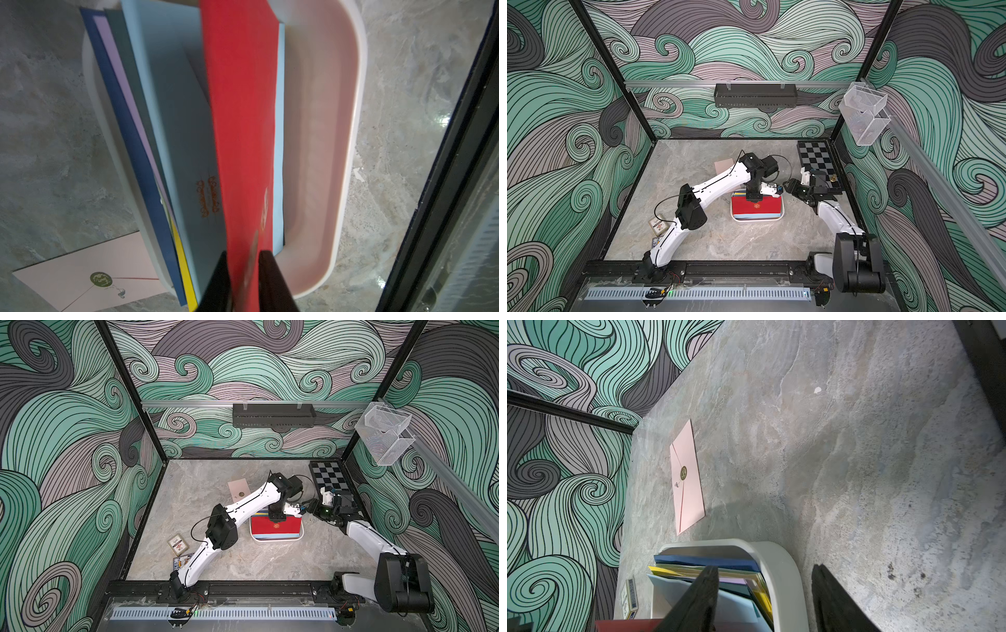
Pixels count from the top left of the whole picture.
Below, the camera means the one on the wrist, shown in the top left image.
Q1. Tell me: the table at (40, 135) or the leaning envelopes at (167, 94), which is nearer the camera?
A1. The leaning envelopes.

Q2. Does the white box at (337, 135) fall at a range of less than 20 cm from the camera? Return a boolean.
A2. True

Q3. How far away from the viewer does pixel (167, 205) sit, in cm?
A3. 12.1 cm.

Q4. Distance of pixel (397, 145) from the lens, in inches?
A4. 7.5 in.

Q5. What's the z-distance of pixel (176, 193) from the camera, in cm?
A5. 11.6 cm.

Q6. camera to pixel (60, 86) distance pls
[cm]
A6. 16.3 cm.

